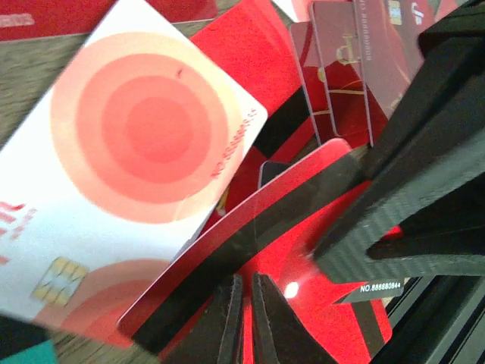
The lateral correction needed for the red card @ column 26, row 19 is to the left.
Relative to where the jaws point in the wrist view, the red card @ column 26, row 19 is 7.8 centimeters up.
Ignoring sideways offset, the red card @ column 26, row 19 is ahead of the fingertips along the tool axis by 1.2 centimeters.
